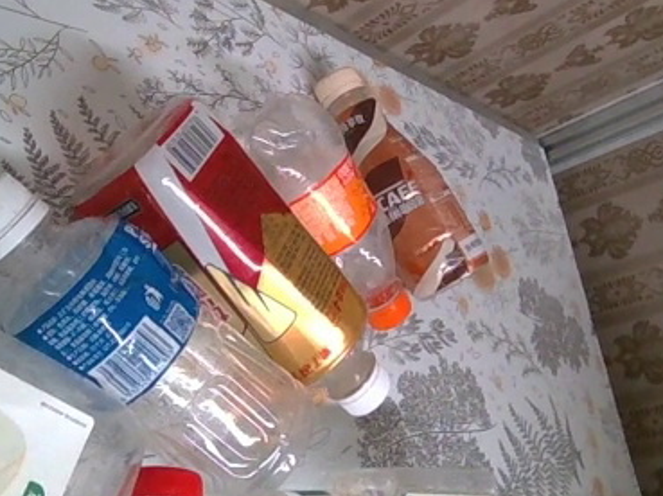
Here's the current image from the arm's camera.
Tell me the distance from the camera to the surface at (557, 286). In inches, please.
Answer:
28 in
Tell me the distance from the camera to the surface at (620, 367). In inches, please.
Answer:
31 in
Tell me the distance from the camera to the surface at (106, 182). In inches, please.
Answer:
11 in
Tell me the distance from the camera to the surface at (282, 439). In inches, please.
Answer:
11 in
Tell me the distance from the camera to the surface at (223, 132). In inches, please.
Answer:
12 in
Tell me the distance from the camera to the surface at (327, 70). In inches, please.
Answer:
20 in
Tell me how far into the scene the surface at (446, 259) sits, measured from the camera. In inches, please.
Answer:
18 in
